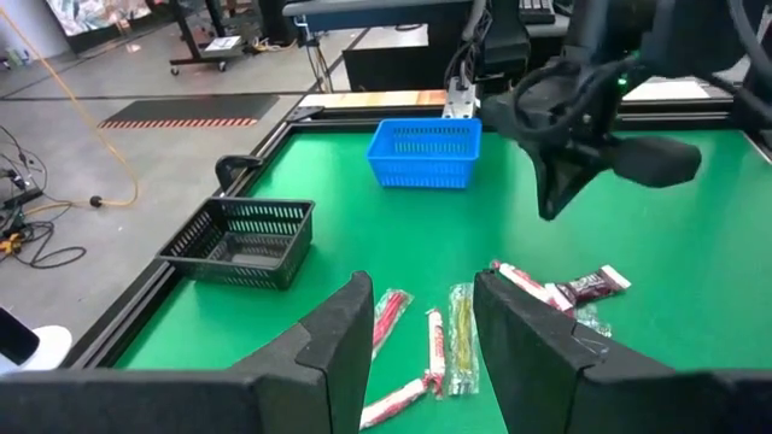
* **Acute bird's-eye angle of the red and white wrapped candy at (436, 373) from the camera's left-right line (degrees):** 86 degrees
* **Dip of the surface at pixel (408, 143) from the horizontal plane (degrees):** 70 degrees
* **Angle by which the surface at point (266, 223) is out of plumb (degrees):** 12 degrees
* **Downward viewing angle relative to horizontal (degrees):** 40 degrees
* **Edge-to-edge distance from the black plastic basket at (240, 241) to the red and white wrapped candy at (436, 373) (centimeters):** 15.2 centimeters
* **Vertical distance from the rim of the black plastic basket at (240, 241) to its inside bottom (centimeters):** 4.8 centimeters
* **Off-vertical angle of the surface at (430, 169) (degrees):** 7 degrees
